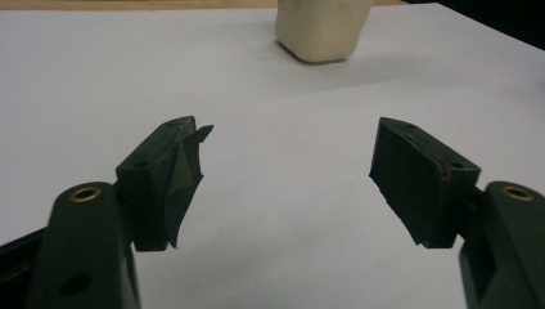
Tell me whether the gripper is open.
Yes, there is a clear gap between its two fingers.
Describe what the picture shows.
Two open gripper fingers reach over a smooth, pale surface, with the lower part of a cream-coloured object visible at the top.
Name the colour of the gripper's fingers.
Black or very dark
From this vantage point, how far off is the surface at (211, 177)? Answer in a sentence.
It's 7.2 inches away.
